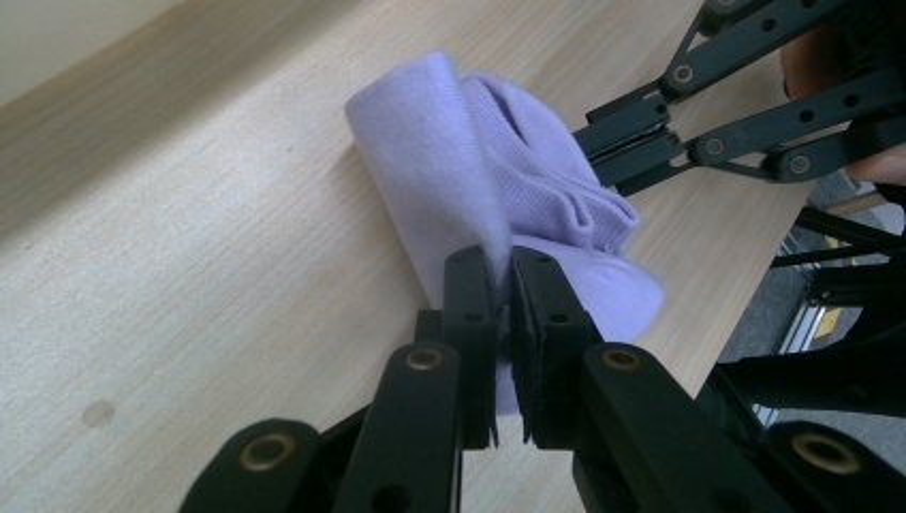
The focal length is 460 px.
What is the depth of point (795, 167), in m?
0.128
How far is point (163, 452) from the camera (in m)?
0.116
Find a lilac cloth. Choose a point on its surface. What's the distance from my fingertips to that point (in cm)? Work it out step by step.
Where the fingertips would meet: at (495, 283), depth ≈ 11.2 cm
Lilac cloth: at (481, 174), depth ≈ 9.8 cm
Ahead = object depth - fingertip depth = 9.8 - 11.2 = -1.4 cm
Right of the fingertips ≈ -0.4 cm
Down from the fingertips ≈ -2.4 cm
Total distance = √(ahead² + right² + down²) = √((-1.4)² + (-0.4)² + (-2.4)²) = 2.8 cm
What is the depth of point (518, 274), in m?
0.091
